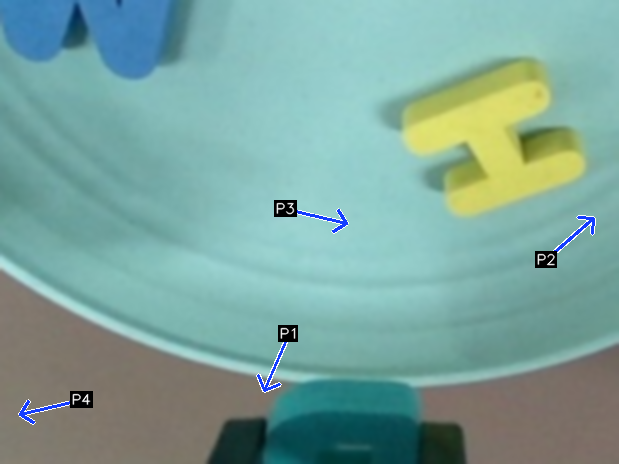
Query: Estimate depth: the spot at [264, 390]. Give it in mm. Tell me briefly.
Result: I'd say 281 mm.
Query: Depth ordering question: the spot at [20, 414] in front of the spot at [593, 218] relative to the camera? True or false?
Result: false
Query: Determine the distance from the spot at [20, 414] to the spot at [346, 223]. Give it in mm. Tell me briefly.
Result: About 138 mm.
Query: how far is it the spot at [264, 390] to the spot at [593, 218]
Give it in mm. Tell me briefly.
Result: That's roughly 117 mm.
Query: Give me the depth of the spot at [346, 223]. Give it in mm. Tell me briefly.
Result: Around 221 mm.
